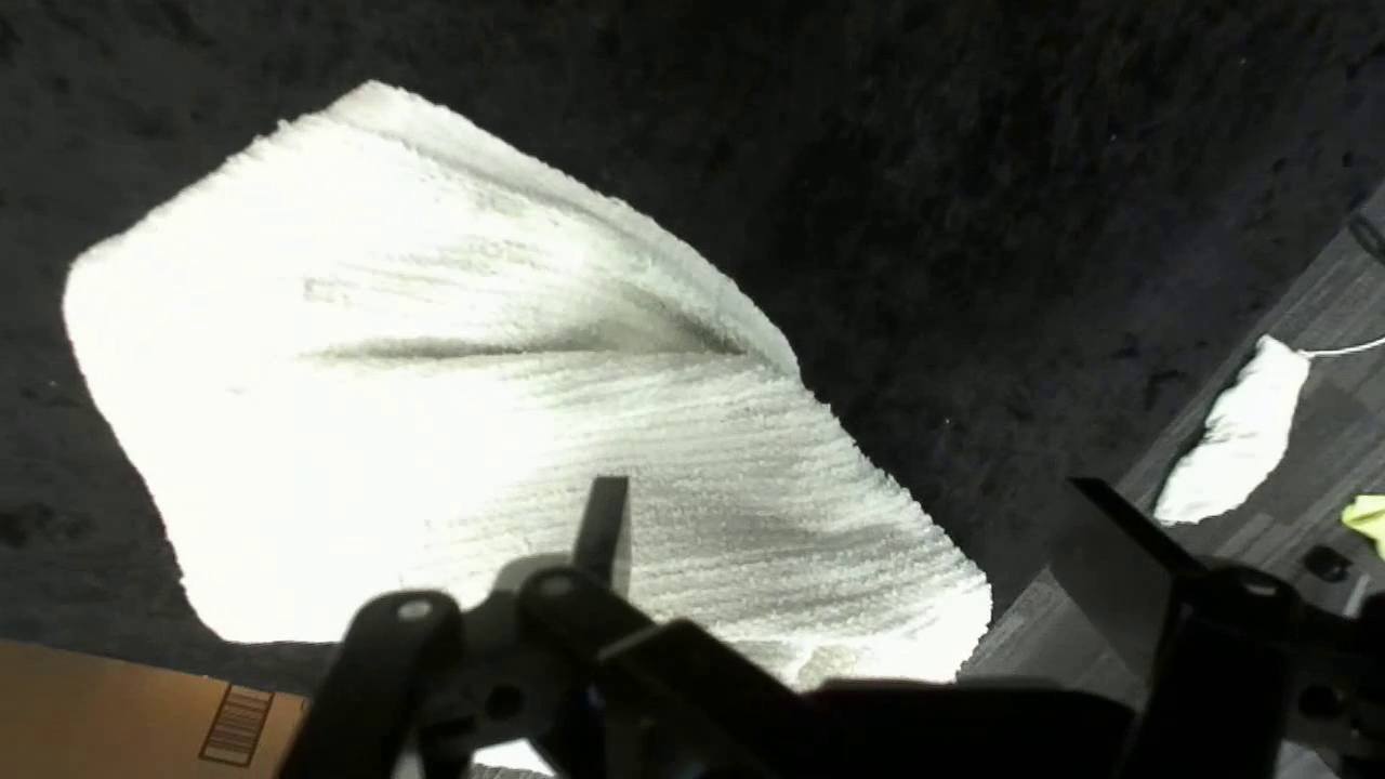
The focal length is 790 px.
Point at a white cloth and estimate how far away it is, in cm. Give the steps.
Location: (1228, 463)
Edges: (1191, 521), (1297, 352)
Size in the image = √((1297 - 1191)² + (521 - 352)²) = 199 px
Real size ≈ 37.2 cm
Depth = focal length × real size / size in the image = 790 × 37.2 / 199 = 147.7 cm
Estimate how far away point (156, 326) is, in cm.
20.4
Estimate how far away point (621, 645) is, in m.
0.093
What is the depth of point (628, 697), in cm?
9.0
